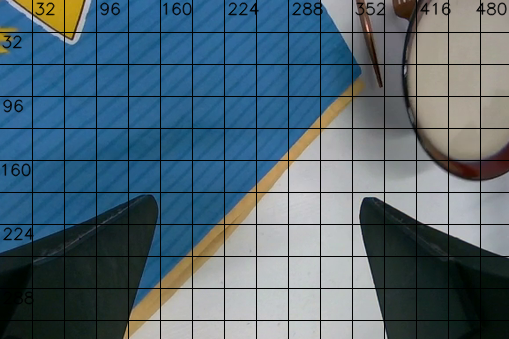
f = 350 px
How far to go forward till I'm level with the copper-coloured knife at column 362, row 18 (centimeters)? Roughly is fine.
approximately 29 centimetres
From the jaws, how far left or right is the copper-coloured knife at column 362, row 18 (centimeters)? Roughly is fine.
right by 11 centimetres
